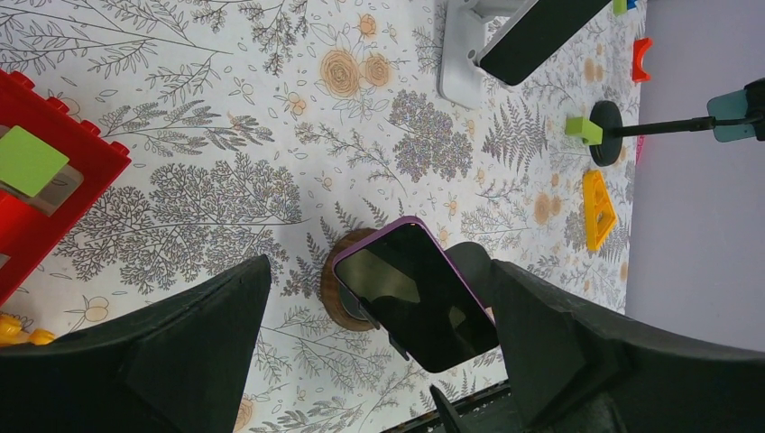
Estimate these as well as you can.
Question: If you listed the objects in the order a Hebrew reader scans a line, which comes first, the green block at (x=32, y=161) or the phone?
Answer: The phone.

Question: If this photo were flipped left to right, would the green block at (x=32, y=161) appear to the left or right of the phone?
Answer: Right.

